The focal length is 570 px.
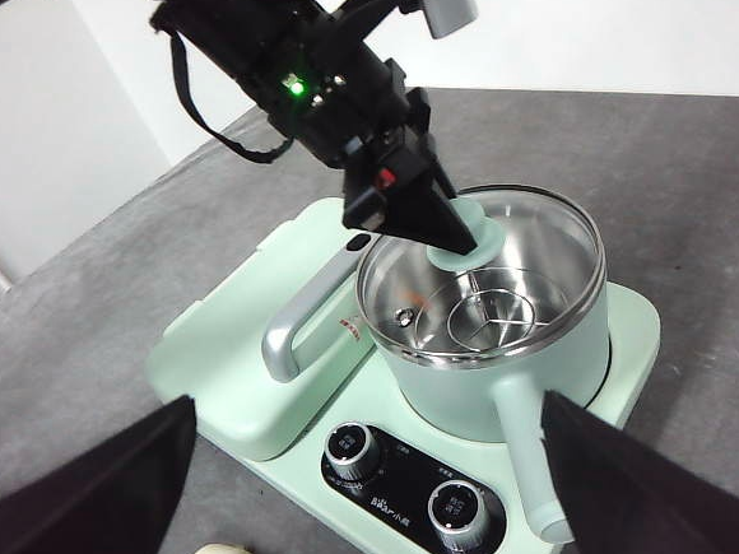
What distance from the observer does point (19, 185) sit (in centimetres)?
140.0

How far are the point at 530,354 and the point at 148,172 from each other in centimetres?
154.4

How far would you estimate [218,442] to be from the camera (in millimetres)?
434

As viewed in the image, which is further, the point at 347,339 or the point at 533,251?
the point at 347,339

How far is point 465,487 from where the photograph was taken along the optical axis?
33.7 centimetres

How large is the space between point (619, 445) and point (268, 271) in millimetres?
444

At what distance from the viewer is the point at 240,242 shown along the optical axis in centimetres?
74.8

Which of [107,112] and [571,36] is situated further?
[107,112]

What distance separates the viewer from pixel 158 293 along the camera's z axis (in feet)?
2.344

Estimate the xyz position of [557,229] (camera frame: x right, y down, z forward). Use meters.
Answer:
(0.123, -0.031, 0.375)

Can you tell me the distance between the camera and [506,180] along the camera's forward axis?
67.6 centimetres

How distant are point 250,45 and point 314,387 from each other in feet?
0.784

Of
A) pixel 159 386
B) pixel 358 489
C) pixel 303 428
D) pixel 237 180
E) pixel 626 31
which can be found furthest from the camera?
pixel 237 180

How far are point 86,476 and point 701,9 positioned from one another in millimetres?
752

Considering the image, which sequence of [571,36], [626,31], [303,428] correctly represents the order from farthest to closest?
[571,36] > [626,31] > [303,428]

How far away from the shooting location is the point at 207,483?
48.2 centimetres

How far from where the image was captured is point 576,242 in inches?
14.34

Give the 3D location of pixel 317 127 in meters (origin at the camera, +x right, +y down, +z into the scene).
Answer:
(-0.027, -0.078, 0.300)

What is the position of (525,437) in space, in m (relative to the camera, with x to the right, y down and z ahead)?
(0.081, 0.083, 0.300)

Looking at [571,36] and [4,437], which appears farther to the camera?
[571,36]

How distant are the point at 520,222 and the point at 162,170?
147.1 centimetres

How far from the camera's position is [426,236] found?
1.075ft

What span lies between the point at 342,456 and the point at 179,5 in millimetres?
276
